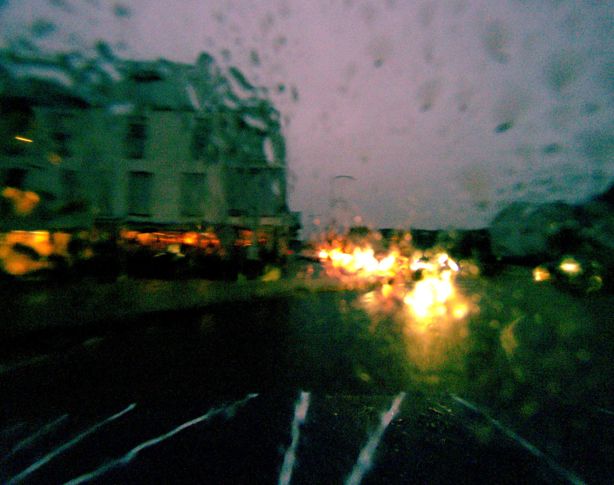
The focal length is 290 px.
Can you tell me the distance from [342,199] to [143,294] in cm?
2082

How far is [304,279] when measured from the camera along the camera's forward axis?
15.7 m

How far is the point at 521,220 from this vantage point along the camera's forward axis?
45.7 meters

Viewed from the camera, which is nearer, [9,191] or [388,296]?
[388,296]

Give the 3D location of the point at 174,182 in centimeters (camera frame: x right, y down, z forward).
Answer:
(-729, -326, 1592)

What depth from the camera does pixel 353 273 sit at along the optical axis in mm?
19155

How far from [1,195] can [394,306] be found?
67.5ft

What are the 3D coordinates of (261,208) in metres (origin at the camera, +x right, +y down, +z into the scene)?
(-2.50, -1.84, 16.02)

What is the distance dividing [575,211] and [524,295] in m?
49.2

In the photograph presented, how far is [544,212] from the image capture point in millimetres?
43589

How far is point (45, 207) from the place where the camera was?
1551 cm

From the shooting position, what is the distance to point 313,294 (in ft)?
33.4

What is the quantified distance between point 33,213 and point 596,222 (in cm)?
6248

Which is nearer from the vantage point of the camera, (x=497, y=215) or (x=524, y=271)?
(x=524, y=271)

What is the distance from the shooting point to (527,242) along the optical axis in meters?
42.5

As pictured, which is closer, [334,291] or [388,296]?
[388,296]

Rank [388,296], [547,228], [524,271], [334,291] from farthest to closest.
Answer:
[547,228], [524,271], [334,291], [388,296]

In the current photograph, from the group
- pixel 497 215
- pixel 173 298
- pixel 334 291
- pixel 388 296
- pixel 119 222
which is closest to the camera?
pixel 173 298

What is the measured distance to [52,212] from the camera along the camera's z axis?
15.5 m

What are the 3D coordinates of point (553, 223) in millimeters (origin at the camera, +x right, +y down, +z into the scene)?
(35979, -2731, 42339)

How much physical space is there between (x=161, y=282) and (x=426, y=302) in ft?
39.8

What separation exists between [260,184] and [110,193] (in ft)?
27.0

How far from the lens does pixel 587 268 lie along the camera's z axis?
981 centimetres
